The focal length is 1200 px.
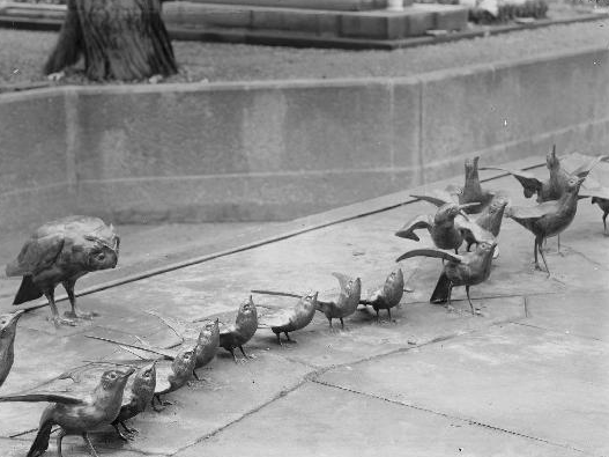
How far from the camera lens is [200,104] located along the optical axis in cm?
1134

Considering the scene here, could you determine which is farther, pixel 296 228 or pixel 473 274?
pixel 296 228

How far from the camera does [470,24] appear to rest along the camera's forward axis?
17.3 m

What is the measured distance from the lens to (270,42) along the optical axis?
50.1 feet

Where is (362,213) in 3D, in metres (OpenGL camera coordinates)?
(0.44, 0.11, -9.11)

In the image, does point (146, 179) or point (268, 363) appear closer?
point (268, 363)

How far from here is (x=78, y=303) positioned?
6.91 meters

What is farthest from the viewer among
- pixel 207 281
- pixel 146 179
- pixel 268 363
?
pixel 146 179

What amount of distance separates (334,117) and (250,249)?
3644 millimetres

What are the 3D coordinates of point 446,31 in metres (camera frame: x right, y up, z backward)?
(1.91, 2.64, -16.08)

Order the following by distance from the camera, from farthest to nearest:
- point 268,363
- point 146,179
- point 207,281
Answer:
point 146,179, point 207,281, point 268,363

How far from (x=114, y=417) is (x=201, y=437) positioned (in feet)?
1.47

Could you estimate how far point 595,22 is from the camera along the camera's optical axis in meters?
18.2

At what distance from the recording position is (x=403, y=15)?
15221 millimetres

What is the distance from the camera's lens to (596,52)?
13.5 meters

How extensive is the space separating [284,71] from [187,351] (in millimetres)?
8404

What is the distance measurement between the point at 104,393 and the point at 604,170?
7.01 m

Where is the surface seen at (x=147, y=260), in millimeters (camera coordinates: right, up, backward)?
(-1133, -233, -8621)

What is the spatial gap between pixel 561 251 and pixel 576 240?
37 centimetres

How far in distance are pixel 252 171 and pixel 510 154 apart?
284 cm

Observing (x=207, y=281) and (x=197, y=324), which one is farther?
(x=207, y=281)

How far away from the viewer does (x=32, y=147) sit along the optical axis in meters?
10.8

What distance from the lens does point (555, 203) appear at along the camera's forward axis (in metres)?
7.50
